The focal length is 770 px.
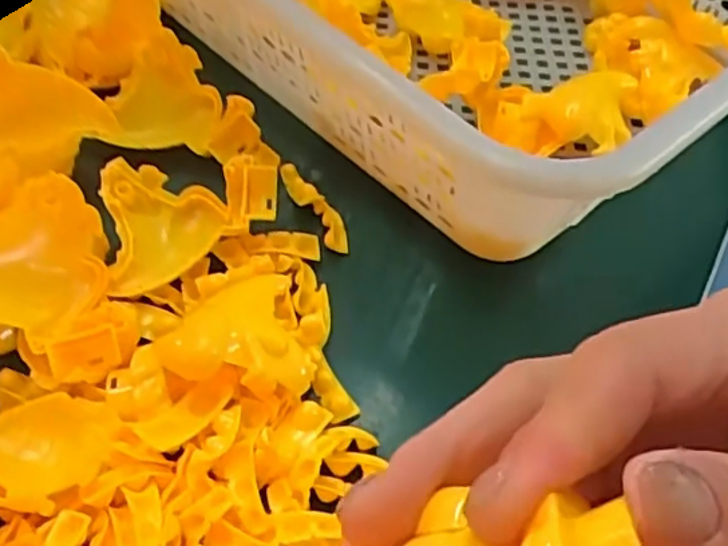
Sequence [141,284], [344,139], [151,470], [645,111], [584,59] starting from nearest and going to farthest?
[151,470]
[141,284]
[344,139]
[645,111]
[584,59]

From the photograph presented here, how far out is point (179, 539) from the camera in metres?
0.232

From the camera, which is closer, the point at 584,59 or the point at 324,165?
the point at 324,165

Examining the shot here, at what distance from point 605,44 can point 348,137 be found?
0.163 metres

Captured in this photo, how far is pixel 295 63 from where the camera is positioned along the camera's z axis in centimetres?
33.2

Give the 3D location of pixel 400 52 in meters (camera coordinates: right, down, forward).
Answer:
(0.019, -0.112, 0.394)

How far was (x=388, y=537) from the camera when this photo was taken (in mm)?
145

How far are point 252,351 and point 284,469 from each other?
4.0cm

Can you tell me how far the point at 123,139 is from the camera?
341mm

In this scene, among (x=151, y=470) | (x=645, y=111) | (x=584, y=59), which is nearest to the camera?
(x=151, y=470)

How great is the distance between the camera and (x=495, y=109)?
0.366 meters

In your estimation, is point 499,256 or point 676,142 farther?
point 499,256

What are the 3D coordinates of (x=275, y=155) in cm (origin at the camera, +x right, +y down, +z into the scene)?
(-4.1, -5.4, 35.4)

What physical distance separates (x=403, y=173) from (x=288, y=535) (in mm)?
154

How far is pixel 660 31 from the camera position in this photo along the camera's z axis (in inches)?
15.61

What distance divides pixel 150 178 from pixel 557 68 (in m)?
0.231

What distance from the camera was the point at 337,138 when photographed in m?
0.349

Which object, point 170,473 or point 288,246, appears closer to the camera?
point 170,473

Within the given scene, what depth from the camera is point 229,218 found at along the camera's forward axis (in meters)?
0.320

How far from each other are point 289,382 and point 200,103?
0.543ft

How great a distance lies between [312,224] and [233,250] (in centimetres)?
4.3

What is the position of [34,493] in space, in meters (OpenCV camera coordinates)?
(-0.103, 0.069, 0.241)

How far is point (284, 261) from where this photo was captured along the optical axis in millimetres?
314
